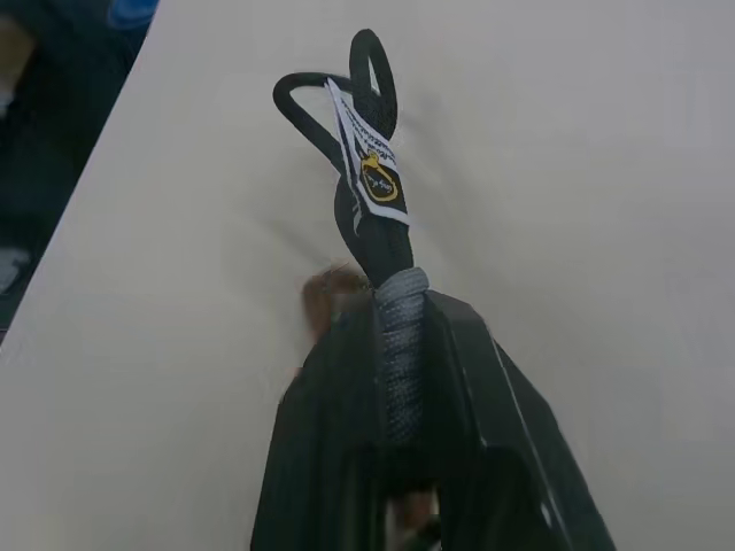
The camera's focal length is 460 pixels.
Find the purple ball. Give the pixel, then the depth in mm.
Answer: No purple ball in view.
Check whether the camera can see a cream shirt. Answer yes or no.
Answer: No.
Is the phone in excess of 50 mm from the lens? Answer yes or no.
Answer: Not in view.
